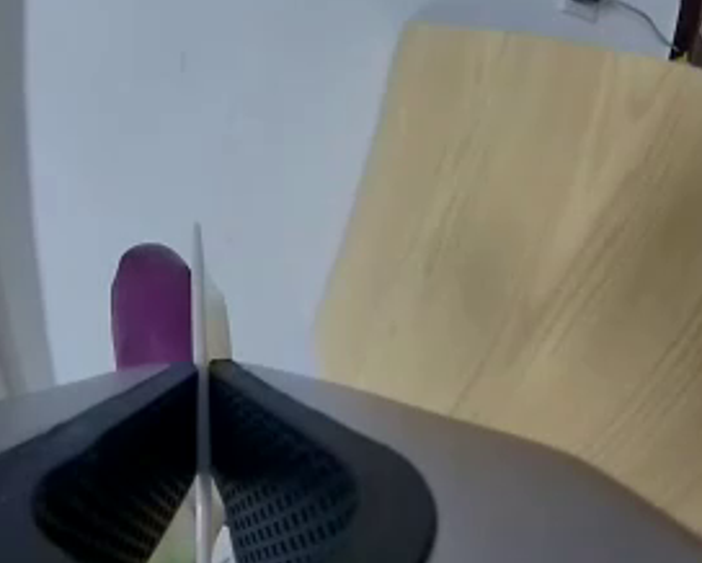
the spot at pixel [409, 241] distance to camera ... 19.4 inches.
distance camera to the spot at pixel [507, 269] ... 13.3 inches.
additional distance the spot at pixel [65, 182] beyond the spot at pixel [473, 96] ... 5.3 inches.
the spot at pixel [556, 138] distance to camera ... 11.2 inches.
